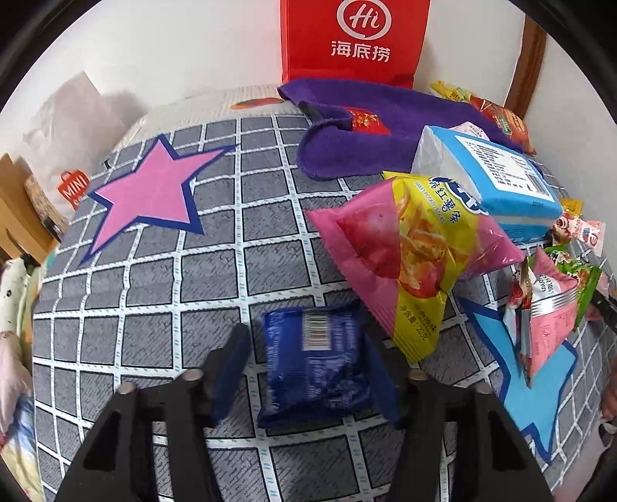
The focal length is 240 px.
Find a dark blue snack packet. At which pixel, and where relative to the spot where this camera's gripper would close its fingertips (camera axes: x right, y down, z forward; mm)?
(314, 363), offset (4, 5, -37)

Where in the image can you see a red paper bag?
[355,39]

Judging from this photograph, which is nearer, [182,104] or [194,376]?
[194,376]

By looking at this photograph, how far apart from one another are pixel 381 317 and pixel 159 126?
1.270 ft

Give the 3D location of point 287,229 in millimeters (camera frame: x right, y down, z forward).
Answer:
(-11, -25, 157)

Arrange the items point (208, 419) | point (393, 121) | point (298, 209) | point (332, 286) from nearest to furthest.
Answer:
1. point (208, 419)
2. point (332, 286)
3. point (298, 209)
4. point (393, 121)

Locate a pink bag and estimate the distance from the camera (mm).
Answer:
(363, 251), 125 mm

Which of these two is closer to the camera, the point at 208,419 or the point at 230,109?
the point at 208,419

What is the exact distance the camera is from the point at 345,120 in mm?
163

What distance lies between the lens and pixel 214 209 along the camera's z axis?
167 mm

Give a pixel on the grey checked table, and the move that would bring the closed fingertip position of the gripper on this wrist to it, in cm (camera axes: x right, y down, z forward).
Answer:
(162, 278), offset (-9.2, -2.8, 0.4)

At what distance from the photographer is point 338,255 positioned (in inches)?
5.09

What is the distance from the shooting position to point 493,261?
8.6 cm

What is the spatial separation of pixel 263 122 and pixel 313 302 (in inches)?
8.84

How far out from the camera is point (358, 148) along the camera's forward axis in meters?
0.17

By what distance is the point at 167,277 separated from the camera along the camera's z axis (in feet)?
0.44

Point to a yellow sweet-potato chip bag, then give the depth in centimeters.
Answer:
(424,247), 9.8 centimeters

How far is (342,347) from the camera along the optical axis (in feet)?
0.32

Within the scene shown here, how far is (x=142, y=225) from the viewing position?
158 millimetres

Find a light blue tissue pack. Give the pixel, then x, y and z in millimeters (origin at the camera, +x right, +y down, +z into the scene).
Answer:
(498, 182), at (135, -60, 117)

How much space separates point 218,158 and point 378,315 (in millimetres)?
200

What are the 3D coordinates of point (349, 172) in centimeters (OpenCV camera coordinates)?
(3.8, -8.1, 18.6)

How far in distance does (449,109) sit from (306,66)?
25.6 centimetres
